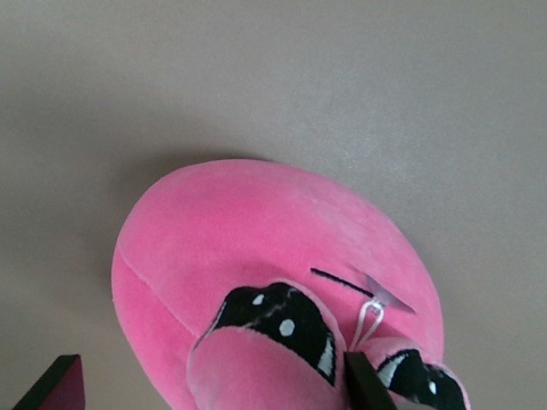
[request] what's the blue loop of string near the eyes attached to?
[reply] the loop is white, not blue; it's on the pink toy
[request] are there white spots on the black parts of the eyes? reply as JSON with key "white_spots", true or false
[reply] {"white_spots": true}
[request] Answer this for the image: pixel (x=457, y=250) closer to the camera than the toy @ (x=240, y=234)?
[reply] No.
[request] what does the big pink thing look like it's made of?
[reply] It looks like soft, short-pile plush fabric.
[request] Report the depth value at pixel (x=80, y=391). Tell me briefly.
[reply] Roughly 14 cm.
